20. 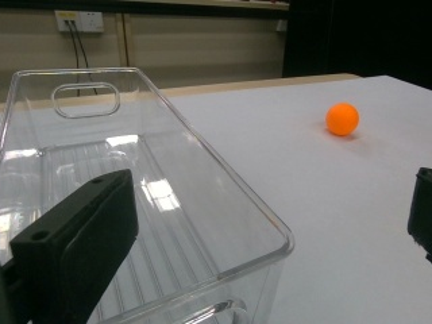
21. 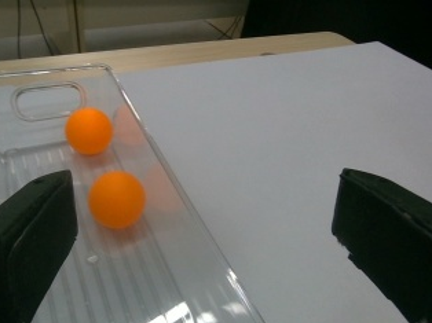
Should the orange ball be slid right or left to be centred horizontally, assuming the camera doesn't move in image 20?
left
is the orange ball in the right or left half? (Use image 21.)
left
